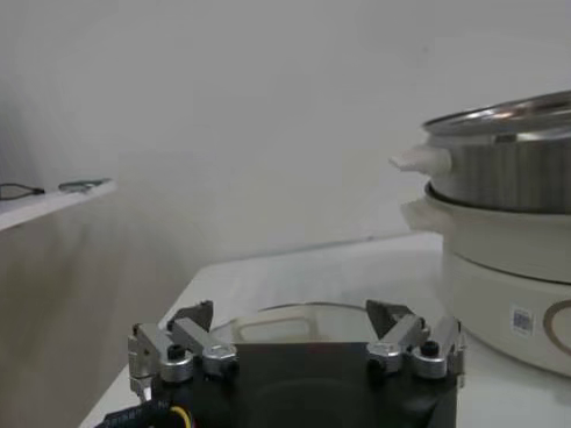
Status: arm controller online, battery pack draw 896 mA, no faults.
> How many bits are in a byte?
Eight bits
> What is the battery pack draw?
The battery pack draw is 896 mA.
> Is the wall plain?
Yes, it's plain.
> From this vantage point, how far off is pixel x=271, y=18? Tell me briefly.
About 67.9 cm from the camera.
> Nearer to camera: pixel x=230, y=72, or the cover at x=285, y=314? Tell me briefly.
the cover at x=285, y=314
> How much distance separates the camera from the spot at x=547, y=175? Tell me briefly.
The camera is 28.4 cm from the spot at x=547, y=175.
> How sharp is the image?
The image is rather soft and slightly grainy.
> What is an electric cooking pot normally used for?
It is normally used for heating and cooking food.
